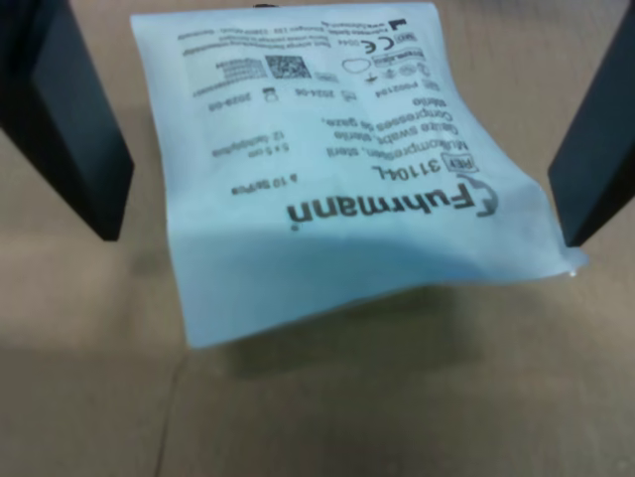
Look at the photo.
Operator: In three-dimensional space, how far apart are the surface at x=349, y=426 and the surface at x=247, y=384, in cm?
Robot: 2.1 cm
Operator: Which is farther away in this picture, the surface at x=519, y=158 or the surface at x=247, y=384?
Robot: the surface at x=519, y=158
Operator: Using depth, how far is the surface at x=471, y=205 from the surface at x=170, y=163, in cm?
Robot: 5.7 cm
Operator: For this image, determine the depth of the surface at x=170, y=163. (Unit: cm)
Robot: 11.6 cm
Operator: Estimate the camera's range to the surface at x=471, y=205. (Unit: cm)
Robot: 11.5 cm
Operator: What's the depth to the surface at x=289, y=131, in cm?
Robot: 11.8 cm
Operator: Could you estimate how far the surface at x=349, y=426 is from the camera, in cm?
Robot: 11.7 cm
